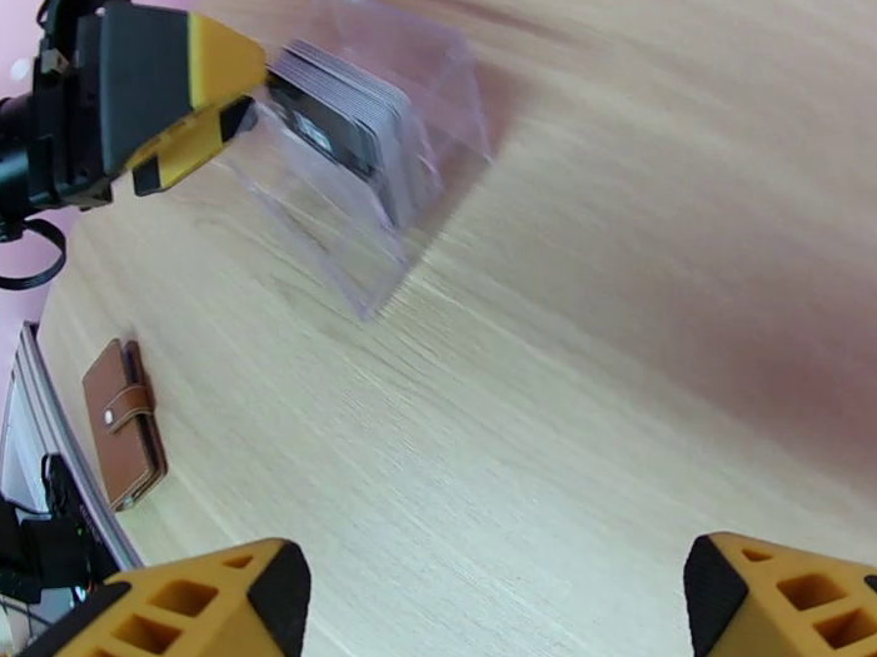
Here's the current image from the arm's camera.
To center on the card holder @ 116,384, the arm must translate left.
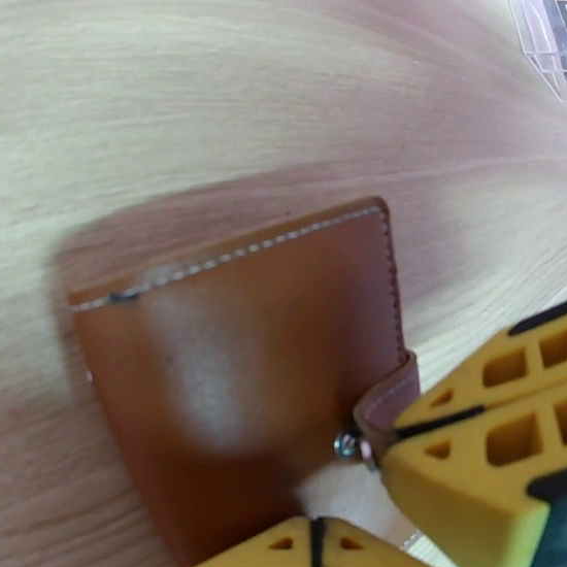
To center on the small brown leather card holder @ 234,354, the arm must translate left.
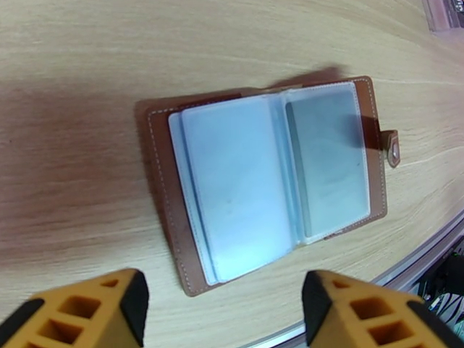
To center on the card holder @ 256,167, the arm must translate right.
